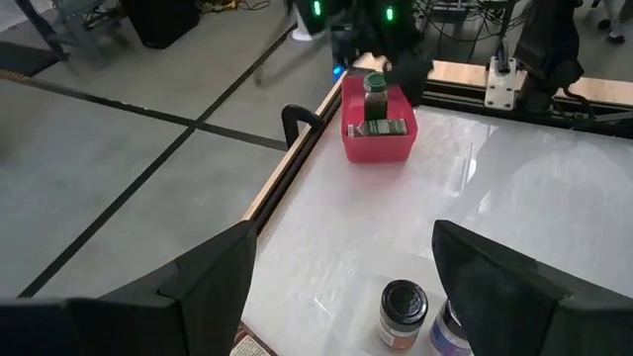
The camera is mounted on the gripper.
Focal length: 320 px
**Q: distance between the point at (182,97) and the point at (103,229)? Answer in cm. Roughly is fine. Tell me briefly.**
Around 115 cm.

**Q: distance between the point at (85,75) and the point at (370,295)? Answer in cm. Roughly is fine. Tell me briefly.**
Around 334 cm.

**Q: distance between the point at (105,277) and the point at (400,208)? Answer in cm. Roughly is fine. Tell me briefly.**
Around 152 cm.

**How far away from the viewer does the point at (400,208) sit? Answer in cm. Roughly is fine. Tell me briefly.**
51 cm.

